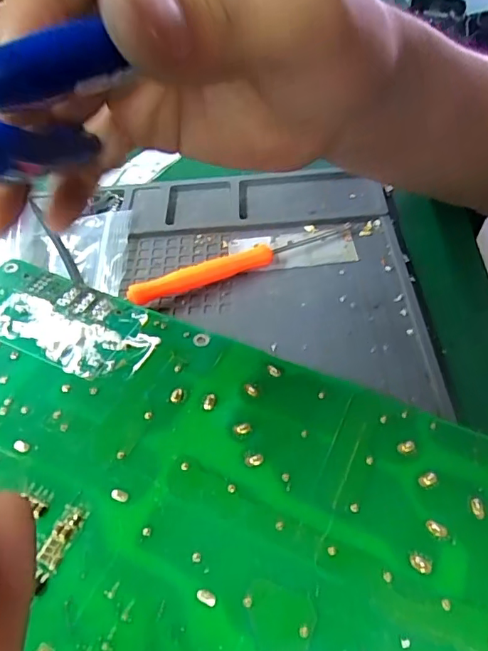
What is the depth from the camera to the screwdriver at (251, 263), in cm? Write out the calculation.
Opposite edges: (128, 300), (350, 226)
Real size across the line of sight: about 12.3 cm
Size in the image = sqrt((350 - 128)^2 + (300 - 226)^2) = 234 px
Focal length: about 510 px
Distance = focal length * real size / size in the image = 510 * 12.3 / 234 = 26.8 cm
